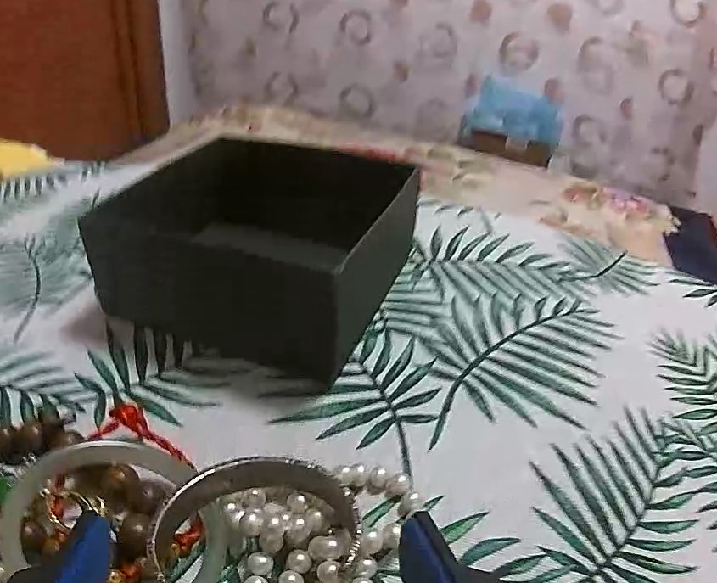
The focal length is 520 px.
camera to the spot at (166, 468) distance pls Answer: Somewhere near 0.160 m.
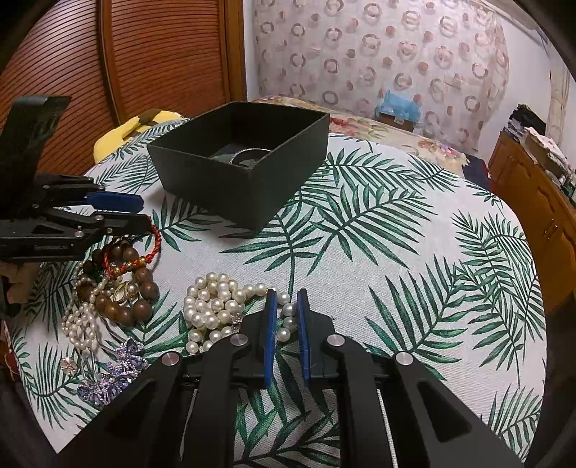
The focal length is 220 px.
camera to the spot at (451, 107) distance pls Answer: Somewhere near 1.188 m.
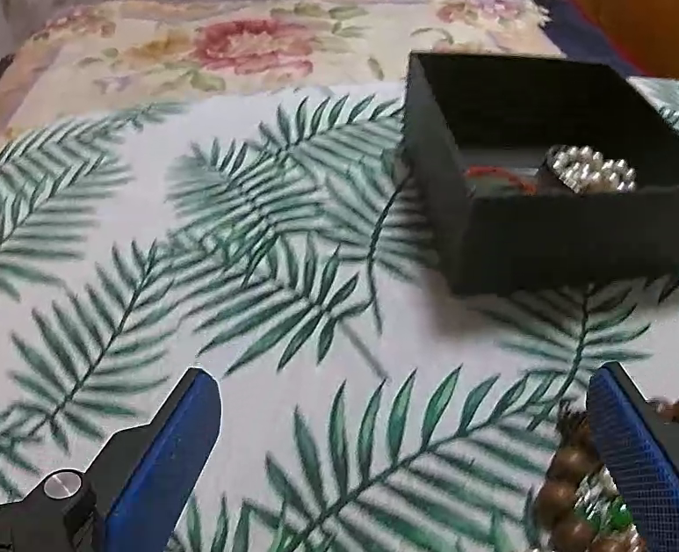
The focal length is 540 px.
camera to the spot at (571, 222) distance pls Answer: Somewhere near 0.199 m.
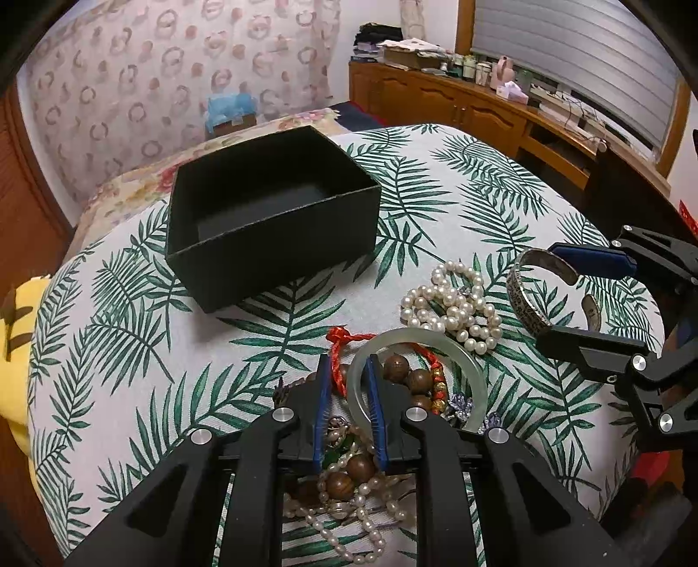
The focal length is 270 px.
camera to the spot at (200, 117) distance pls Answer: Somewhere near 1.357 m.
